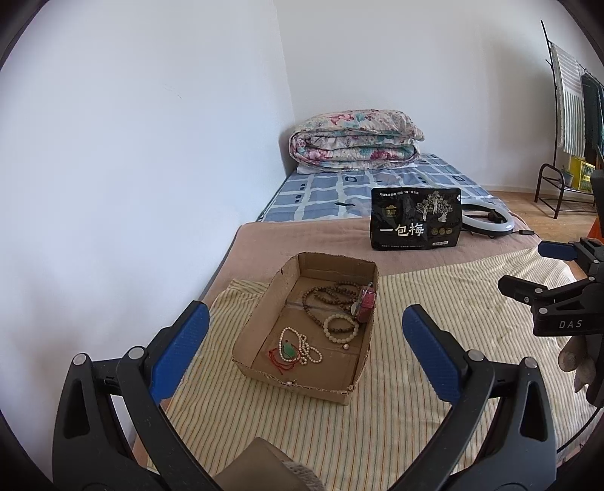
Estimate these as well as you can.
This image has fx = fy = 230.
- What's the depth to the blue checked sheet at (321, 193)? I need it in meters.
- 0.963 m
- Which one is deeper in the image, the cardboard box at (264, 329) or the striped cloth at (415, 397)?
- The cardboard box
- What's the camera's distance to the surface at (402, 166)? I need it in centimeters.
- 117.8 cm
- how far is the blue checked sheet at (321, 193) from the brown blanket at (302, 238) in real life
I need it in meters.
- 0.386 m
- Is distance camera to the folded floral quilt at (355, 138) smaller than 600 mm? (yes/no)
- No
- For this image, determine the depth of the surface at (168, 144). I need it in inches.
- 15.3 in
